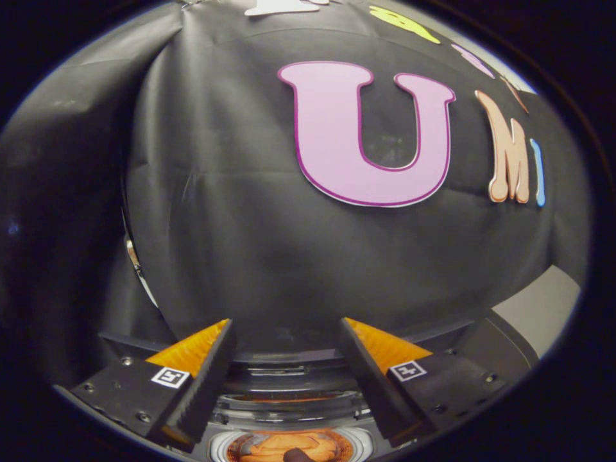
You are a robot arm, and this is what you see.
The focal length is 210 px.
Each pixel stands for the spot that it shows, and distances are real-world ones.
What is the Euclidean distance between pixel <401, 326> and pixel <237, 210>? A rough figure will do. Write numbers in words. forty-six centimetres
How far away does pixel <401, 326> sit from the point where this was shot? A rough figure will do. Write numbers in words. forty-two centimetres
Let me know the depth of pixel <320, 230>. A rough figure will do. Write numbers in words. thirty-five centimetres
